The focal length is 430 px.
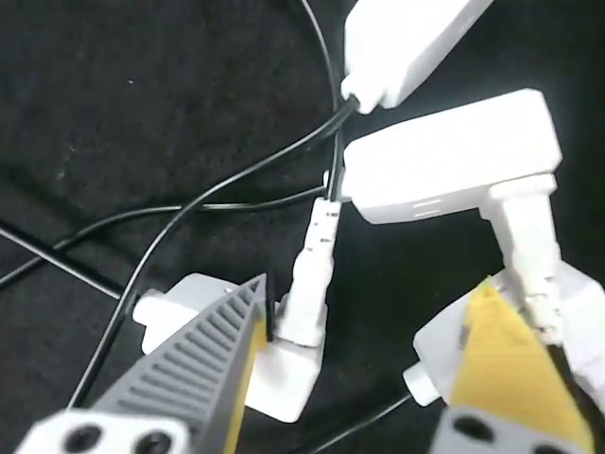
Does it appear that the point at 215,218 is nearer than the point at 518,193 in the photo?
No

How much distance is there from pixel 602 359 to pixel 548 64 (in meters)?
0.083

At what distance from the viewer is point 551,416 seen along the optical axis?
0.254 feet

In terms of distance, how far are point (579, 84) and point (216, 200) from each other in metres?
0.115

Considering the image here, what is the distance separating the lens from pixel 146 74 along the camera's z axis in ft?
0.435

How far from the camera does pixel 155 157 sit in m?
0.136

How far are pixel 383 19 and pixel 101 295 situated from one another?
11.9 cm

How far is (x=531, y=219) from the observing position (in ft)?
0.340

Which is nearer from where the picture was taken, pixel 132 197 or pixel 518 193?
pixel 518 193

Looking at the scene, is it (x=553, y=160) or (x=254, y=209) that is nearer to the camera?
(x=553, y=160)

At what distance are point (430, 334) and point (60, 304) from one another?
0.393 feet

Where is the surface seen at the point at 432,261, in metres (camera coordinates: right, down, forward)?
(0.045, 0.013, 0.137)

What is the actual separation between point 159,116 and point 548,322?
0.396 ft

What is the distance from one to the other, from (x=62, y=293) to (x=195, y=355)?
0.251ft

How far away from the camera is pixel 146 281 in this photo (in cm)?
14.2

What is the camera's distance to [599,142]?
0.129 m

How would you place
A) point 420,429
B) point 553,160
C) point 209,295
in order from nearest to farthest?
point 553,160
point 209,295
point 420,429

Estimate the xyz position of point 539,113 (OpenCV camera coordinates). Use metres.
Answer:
(0.058, -0.025, 0.101)

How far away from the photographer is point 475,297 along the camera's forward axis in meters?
0.113

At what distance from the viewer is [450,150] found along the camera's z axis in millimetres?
104

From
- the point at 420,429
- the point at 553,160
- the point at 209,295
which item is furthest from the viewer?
the point at 420,429

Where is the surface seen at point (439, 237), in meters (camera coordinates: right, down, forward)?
(0.046, 0.005, 0.136)

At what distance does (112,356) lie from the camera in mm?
147
